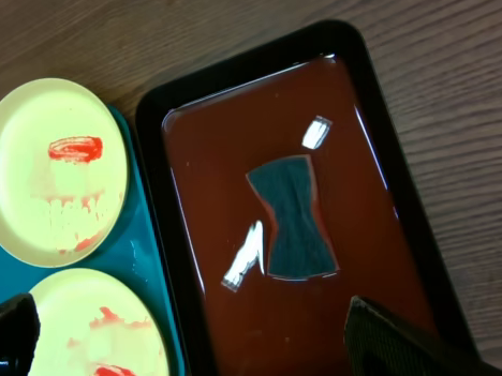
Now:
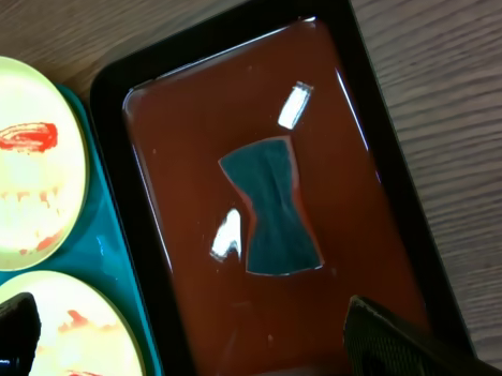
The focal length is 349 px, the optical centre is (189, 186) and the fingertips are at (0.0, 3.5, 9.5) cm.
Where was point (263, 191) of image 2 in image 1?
[286, 202]
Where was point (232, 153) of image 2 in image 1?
[258, 168]
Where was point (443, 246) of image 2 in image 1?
[449, 260]
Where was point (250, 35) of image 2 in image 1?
[277, 68]
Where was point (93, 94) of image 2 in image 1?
[139, 113]
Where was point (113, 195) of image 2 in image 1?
[150, 201]
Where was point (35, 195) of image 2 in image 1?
[78, 201]
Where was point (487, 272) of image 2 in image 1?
[491, 285]
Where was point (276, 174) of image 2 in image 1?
[297, 187]
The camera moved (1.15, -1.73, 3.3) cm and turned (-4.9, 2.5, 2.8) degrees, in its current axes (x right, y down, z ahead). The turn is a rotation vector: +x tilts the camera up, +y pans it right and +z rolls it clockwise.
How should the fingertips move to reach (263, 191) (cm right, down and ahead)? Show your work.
Same point in image 1: (286, 202)
Lens distortion: small
With the camera's turn undone = (286, 202) rotated by (4.9, -2.5, -2.8) degrees = (270, 168)
Parallax in y = 168 - 191 = -23 px
Pixels from centre = 168 - 186 = -18 px
Depth = (focal length * move down - pixels from centre * move ahead) / parallax = (349 * (-1.73) - (-18) * 3.3) / (-23) = (-603.77 - (-59.4)) / (-23) = -544.37 / (-23) = 23.7 cm
Right of the camera = (x - centre x) * depth / focal length = (263 - 189) * 23.7 / 349 = 5.0 cm
Down from the camera = (y - centre y) * depth / focal length = (191 - 186) * 23.7 / 349 = 0.3 cm
Offset = (right, down, depth) - fingertips = (5.0, 0.3, 23.7) - (0.0, 3.5, 9.5) = (5.0, -3.2, 14.2) cm
Is that point where the fingertips would close? no
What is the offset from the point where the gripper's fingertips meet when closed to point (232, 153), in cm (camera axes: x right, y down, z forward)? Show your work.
Same point in image 1: (258, 168)
Lens distortion: small
With the camera's turn undone = (258, 168) rotated by (4.9, -2.5, -2.8) degrees = (241, 135)
Parallax in y = 135 - 153 = -18 px
Pixels from centre = 135 - 186 = -51 px
Depth = (focal length * move down - pixels from centre * move ahead) / parallax = (349 * (-1.73) - (-51) * 3.3) / (-18) = (-603.77 - (-168.3)) / (-18) = -435.47 / (-18) = 24.2 cm
Right of the camera = (x - centre x) * depth / focal length = (232 - 189) * 24.2 / 349 = 3.0 cm
Down from the camera = (y - centre y) * depth / focal length = (153 - 186) * 24.2 / 349 = -2.3 cm
Offset = (right, down, depth) - fingertips = (3.0, -2.3, 24.2) - (0.0, 3.5, 9.5) = (3.0, -5.8, 14.7) cm
Is that point where the fingertips would close? no
